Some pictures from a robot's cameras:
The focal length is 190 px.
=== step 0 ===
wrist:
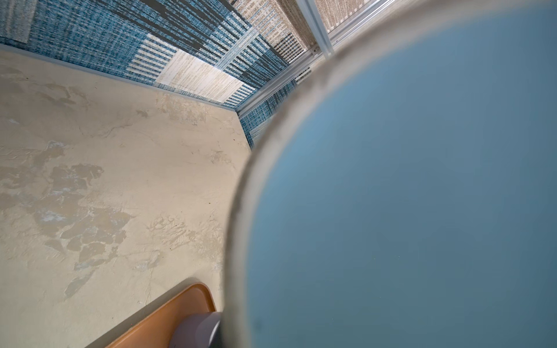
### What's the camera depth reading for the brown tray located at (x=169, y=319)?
315mm from the camera.

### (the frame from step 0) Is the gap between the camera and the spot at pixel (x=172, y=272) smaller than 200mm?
no

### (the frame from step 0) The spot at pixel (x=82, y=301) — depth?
Roughly 250mm.

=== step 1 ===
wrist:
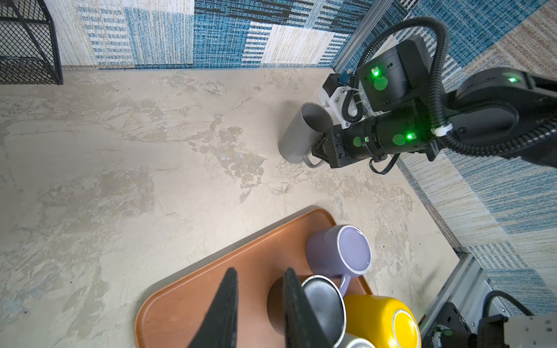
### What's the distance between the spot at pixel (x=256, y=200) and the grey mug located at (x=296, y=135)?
Close to 151mm.

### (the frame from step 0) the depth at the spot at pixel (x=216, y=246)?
I'd estimate 448mm.

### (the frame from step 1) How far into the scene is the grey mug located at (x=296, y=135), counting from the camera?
411mm from the camera.

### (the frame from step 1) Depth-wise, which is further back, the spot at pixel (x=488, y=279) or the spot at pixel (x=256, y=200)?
the spot at pixel (x=488, y=279)

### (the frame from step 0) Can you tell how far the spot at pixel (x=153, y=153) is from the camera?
That's 409mm.

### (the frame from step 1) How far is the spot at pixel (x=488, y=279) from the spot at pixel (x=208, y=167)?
About 822mm, straight-line.

